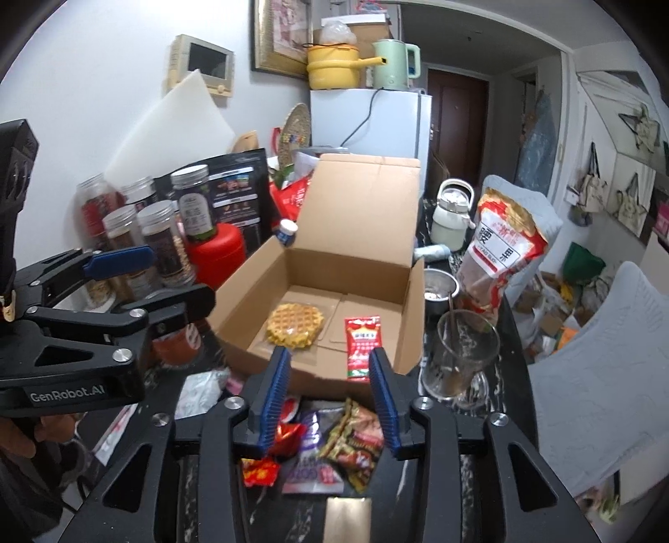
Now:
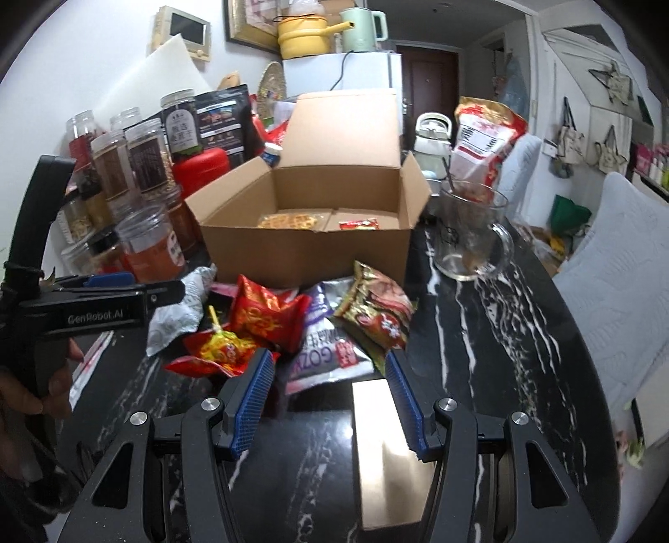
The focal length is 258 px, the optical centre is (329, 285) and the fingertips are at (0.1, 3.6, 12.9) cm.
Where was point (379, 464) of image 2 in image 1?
out of view
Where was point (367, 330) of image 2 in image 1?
[344, 465]
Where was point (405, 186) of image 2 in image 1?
[411, 295]
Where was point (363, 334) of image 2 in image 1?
[341, 464]
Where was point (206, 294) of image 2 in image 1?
[221, 393]
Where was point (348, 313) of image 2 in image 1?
[332, 452]
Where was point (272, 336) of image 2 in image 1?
[275, 451]
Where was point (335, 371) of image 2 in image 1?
[318, 485]
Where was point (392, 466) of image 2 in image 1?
out of view
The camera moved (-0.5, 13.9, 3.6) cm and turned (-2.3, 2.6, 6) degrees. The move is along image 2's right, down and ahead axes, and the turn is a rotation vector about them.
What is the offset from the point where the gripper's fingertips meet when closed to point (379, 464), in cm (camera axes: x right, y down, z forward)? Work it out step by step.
Match in image 1: out of view, so can't triangulate
Depth ≈ 11.9 cm
Right of the camera ≈ 2.8 cm
Down from the camera ≈ 10.2 cm
From the fingertips = (right, down, depth) − fingertips = (2.8, 10.2, 11.9) − (0.1, 3.6, 12.9) = (2.7, 6.6, -1.0) cm
Would closing now pinch that exact spot? no
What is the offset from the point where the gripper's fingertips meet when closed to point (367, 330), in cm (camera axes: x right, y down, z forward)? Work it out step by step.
Match in image 1: (344, 465)
Lens distortion: too large to triangulate
Depth ≈ 19.1 cm
Right of the camera = (x − centre x) × depth / focal length = (367 − 329) × 19.1 / 258 = 2.8 cm
Down from the camera = (y − centre y) × depth / focal length = (330 − 285) × 19.1 / 258 = 3.3 cm
From the fingertips = (right, down, depth) − fingertips = (2.8, 3.3, 19.1) − (0.1, 3.6, 12.9) = (2.7, -0.3, 6.2) cm
Would closing now pinch that exact spot? no
